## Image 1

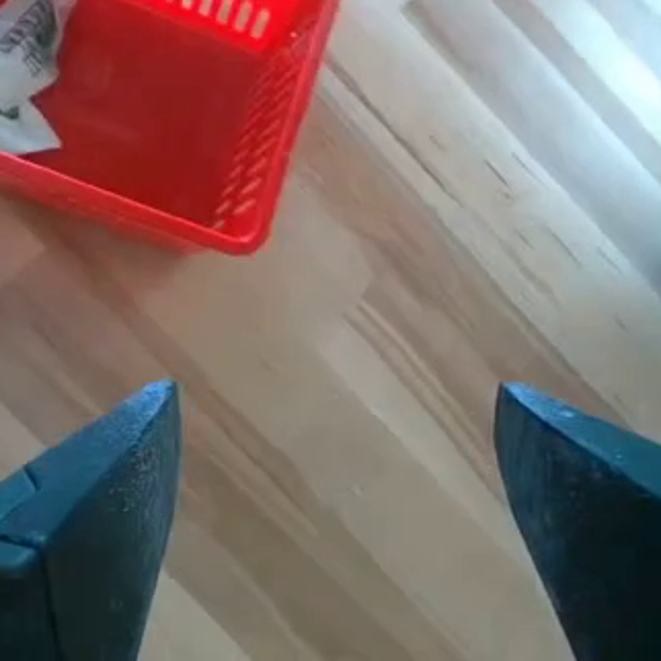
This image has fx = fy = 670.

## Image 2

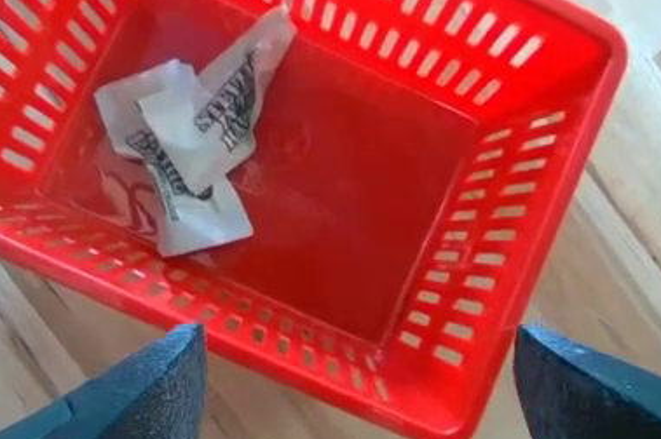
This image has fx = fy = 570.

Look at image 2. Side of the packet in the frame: left.
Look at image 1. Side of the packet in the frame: left.
